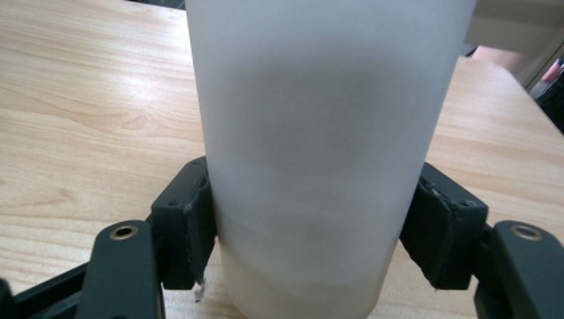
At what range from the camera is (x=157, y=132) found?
17.3cm

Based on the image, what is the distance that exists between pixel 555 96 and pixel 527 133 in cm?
110.4

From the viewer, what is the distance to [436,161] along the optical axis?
0.181 m

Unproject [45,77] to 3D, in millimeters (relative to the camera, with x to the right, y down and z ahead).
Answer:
(-164, -57, 201)

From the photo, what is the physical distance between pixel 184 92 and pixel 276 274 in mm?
167

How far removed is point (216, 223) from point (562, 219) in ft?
0.620

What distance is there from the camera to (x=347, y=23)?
0.044m

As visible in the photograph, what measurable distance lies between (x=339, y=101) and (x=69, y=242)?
13.0 cm

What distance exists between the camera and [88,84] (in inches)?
7.87

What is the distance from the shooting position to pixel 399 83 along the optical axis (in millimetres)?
50

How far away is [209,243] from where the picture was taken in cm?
8.1

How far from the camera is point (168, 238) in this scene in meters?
0.068

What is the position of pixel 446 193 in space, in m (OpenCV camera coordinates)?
(0.042, 0.009, 0.073)

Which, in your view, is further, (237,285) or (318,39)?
(237,285)

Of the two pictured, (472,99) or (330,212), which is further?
(472,99)

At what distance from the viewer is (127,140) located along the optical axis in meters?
0.166

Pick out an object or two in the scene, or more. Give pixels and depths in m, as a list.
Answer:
- cup (319, 153): 0.055 m

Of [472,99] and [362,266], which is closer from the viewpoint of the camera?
[362,266]
